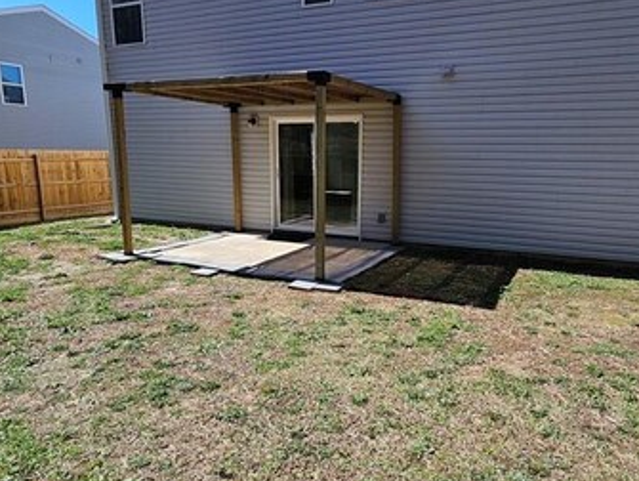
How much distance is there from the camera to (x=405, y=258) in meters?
7.86

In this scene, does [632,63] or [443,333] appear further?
[632,63]

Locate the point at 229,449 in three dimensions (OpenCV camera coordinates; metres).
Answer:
(-0.52, 1.25, 2.92)

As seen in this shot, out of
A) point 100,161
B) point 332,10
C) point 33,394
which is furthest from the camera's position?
point 100,161

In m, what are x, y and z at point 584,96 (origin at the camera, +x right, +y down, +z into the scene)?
(3.93, -2.10, 7.15)

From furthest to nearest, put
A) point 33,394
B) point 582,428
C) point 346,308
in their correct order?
point 346,308, point 33,394, point 582,428

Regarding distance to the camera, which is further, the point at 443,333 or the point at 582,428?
the point at 443,333

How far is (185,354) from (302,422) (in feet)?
5.15

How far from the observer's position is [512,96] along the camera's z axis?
25.1 ft

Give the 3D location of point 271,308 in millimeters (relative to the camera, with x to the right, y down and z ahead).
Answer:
(-510, 779, 5600)

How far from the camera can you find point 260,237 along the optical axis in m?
9.77

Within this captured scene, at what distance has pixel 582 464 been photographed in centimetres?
265

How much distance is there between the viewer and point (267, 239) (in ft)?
31.5

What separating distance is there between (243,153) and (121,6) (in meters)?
4.21

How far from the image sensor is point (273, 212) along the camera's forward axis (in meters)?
10.1

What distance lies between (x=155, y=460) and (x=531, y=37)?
7543 mm

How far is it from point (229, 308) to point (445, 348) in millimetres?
2488

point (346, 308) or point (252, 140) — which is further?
point (252, 140)

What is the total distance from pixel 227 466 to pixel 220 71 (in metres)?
8.71

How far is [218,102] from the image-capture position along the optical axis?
9.68m

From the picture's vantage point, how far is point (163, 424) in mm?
3217

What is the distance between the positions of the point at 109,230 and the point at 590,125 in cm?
953

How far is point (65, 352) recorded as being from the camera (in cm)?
442
